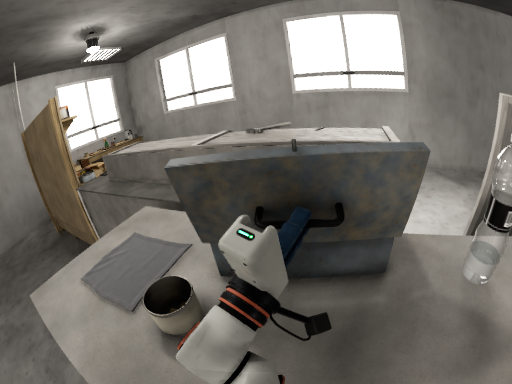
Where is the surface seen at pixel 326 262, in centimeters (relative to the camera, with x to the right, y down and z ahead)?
(14.4, 14.4, 44.0)

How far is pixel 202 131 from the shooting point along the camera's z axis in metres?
4.321

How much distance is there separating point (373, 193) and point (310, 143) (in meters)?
0.515

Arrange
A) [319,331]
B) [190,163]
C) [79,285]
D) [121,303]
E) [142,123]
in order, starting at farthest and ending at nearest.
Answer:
1. [142,123]
2. [79,285]
3. [121,303]
4. [190,163]
5. [319,331]

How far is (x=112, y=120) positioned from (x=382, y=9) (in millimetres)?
5578

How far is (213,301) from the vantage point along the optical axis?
44.1 cm

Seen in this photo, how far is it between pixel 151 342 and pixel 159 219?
20.55 inches

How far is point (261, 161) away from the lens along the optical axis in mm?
294

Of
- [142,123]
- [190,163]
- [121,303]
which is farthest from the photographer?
[142,123]

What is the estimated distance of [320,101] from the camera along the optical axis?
323.7 centimetres

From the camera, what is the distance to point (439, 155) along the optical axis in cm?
276.6

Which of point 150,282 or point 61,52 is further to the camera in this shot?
point 61,52

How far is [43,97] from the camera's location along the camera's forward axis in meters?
2.721

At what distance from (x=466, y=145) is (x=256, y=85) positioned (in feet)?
11.804

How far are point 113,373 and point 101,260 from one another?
0.406 m

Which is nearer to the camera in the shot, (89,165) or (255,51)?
(89,165)

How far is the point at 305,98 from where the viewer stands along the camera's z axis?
330.8 cm

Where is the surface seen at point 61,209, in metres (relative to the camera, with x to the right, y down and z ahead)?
(-2.353, 0.212, 2.076)

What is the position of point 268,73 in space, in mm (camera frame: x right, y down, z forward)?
(200, -1896, 3342)

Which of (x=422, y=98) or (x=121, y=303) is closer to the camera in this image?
(x=121, y=303)

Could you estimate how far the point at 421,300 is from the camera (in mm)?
337

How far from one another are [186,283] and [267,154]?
302mm

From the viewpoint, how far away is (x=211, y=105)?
3.991 m
